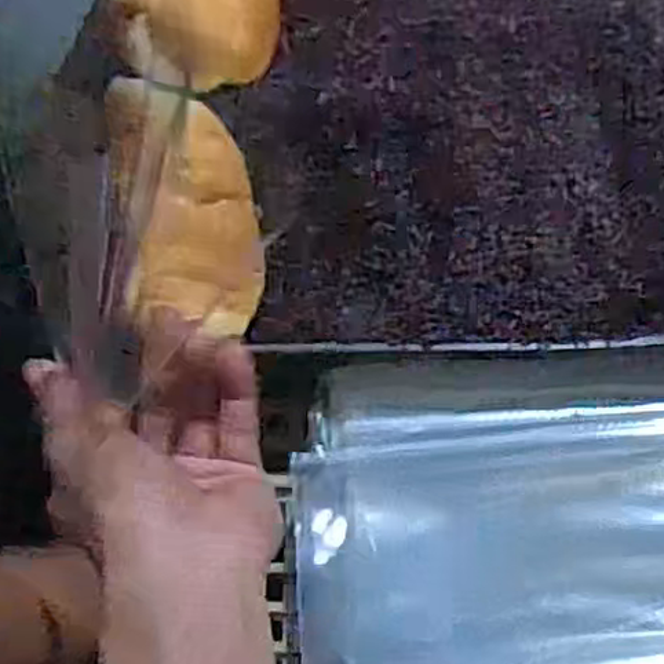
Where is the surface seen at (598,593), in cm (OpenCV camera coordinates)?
(14.1, 13.7, 46.0)

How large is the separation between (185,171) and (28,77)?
0.095 meters

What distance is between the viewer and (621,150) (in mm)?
483

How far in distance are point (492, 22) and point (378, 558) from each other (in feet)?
0.947

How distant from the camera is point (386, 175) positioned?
0.501 metres

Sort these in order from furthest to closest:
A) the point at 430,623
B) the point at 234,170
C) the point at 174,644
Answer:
the point at 234,170, the point at 430,623, the point at 174,644

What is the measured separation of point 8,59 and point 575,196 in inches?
11.63

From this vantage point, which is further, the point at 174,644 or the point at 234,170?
the point at 234,170

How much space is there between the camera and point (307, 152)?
512mm

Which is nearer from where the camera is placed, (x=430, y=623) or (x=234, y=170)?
(x=430, y=623)

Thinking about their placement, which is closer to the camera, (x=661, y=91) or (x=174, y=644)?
(x=174, y=644)

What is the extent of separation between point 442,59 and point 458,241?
0.097 m

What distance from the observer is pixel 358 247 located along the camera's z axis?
0.498 meters

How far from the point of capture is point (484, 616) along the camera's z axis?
1.527 feet

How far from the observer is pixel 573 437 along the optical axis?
0.492 m

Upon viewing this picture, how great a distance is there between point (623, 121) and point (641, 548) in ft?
0.738

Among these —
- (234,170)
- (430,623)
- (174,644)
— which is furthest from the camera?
(234,170)

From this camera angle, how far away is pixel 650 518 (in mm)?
464

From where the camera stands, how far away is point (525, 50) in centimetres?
49.5

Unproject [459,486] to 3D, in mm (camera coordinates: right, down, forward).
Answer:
(70, 85, 490)

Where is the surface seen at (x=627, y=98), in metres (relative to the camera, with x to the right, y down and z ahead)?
(0.156, -0.121, 0.485)

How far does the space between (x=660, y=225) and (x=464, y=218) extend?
102 millimetres

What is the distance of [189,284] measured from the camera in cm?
48.7
